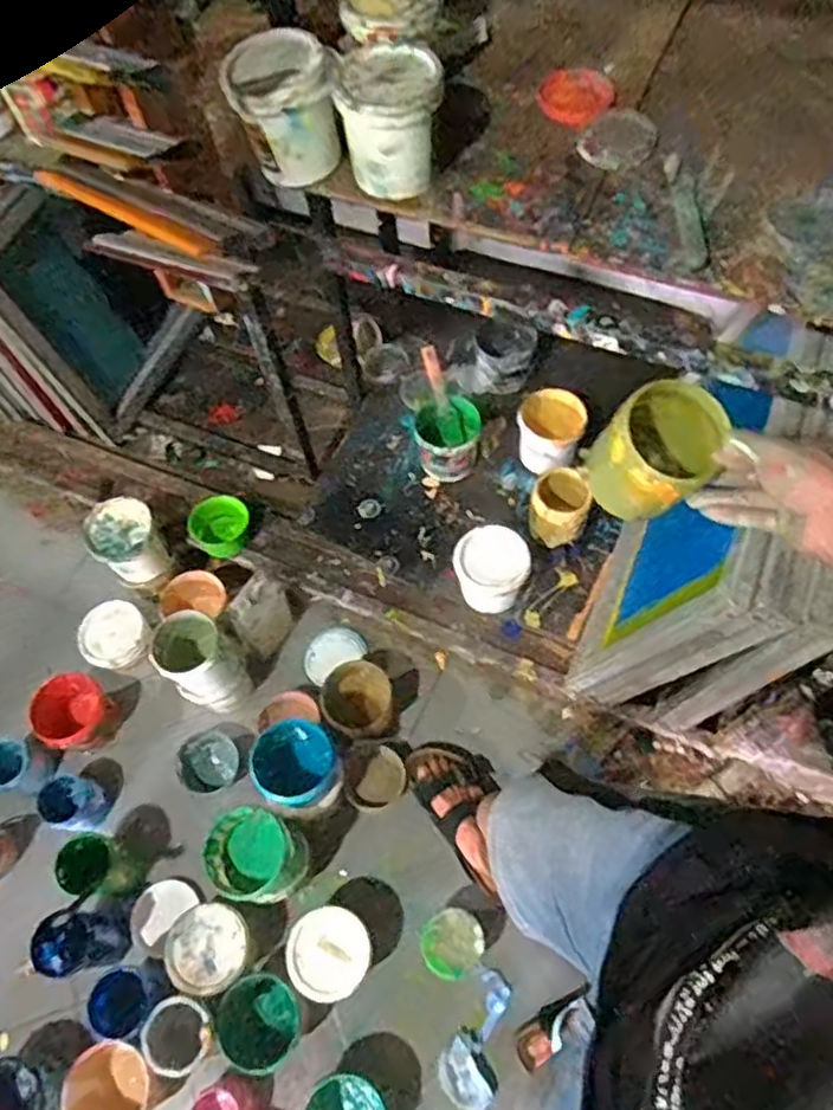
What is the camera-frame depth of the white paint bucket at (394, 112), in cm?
90.5
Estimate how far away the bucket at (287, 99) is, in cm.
92.7
